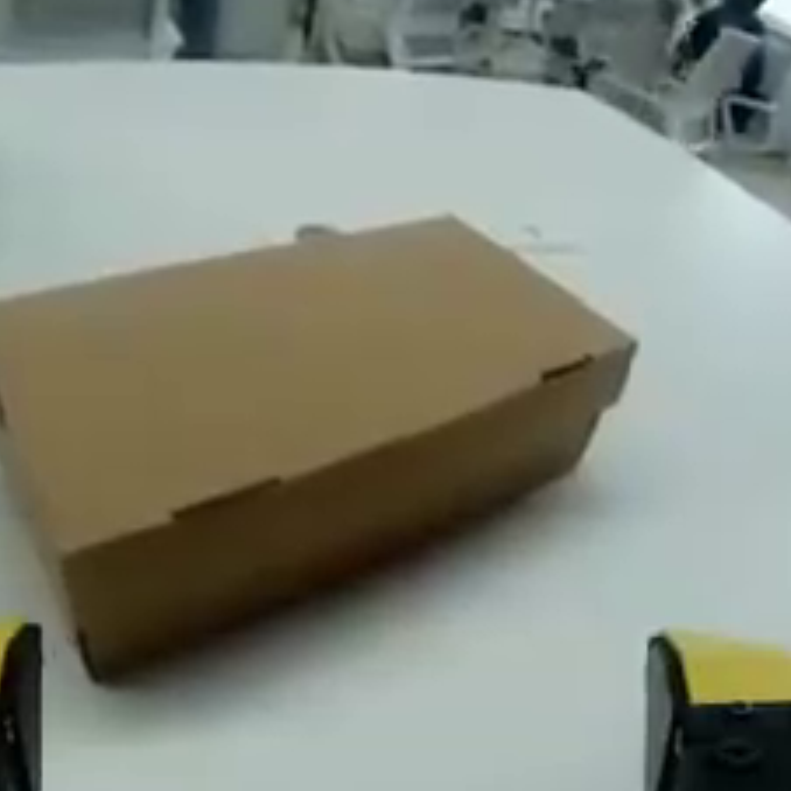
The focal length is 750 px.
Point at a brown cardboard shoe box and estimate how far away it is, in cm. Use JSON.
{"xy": [229, 435], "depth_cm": 27.2}
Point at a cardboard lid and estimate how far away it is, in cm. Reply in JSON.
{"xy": [148, 393], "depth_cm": 28.5}
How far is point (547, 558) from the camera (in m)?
0.356
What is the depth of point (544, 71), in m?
3.299
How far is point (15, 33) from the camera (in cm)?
169.1
